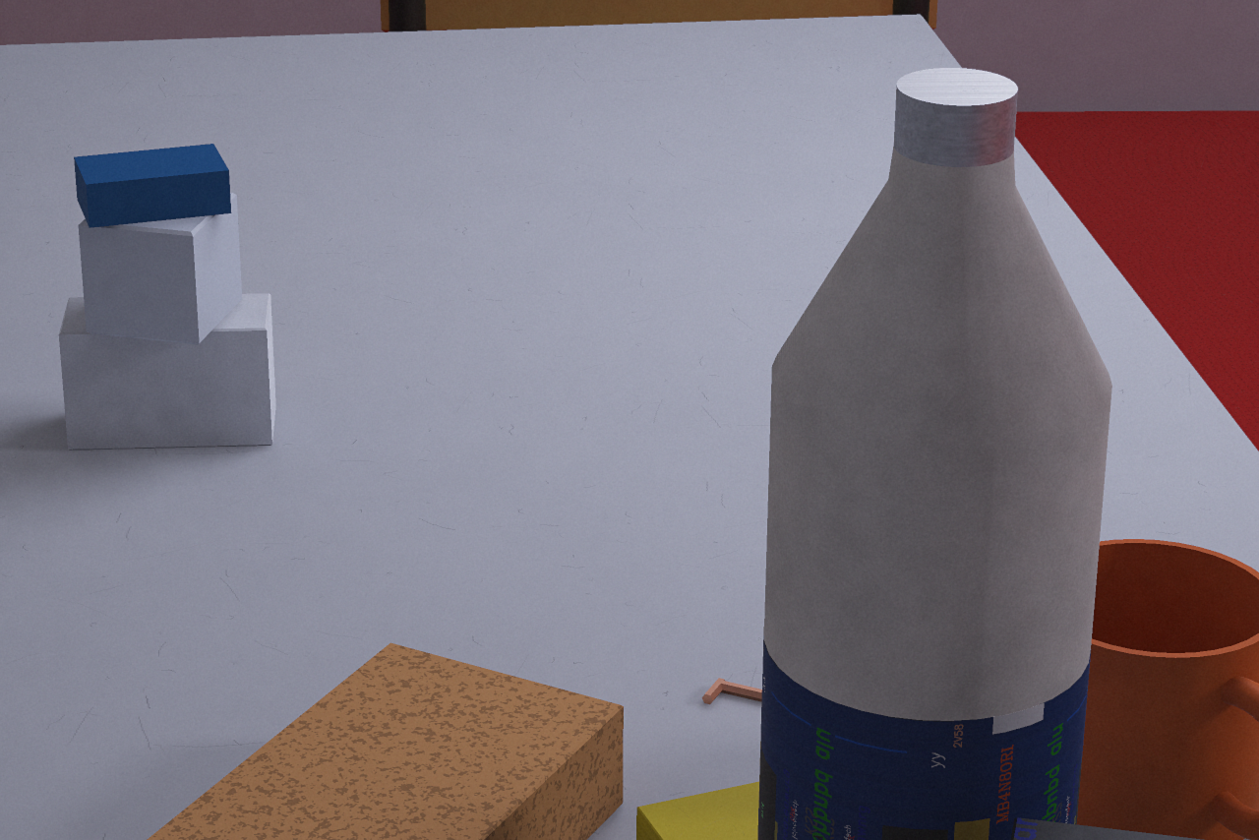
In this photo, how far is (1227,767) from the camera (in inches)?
38.10

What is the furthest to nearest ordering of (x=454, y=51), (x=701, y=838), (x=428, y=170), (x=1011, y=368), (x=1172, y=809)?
1. (x=454, y=51)
2. (x=428, y=170)
3. (x=1172, y=809)
4. (x=701, y=838)
5. (x=1011, y=368)

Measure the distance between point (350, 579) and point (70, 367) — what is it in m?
0.177

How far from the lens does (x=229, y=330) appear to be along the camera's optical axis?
1.243 m

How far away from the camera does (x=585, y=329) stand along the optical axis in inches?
54.63

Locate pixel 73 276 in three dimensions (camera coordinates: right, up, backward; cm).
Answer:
(-27.3, 7.0, -144.3)

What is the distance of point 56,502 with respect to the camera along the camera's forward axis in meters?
1.216

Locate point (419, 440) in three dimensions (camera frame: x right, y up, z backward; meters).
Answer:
(-0.091, -0.009, -1.274)

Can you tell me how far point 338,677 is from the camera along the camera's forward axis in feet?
3.561

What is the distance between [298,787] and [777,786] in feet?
0.683

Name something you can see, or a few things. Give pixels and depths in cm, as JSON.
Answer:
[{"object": "cube", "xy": [161, 276], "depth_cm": 121.7}, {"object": "block", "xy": [170, 384], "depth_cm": 125.2}]

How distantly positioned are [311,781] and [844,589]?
0.856 feet

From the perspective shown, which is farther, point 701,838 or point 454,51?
point 454,51

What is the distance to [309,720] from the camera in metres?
0.979

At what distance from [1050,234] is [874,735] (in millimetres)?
780

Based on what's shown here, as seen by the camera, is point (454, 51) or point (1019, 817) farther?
point (454, 51)

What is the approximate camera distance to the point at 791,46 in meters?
1.793

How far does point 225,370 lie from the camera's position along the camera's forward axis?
1.251m
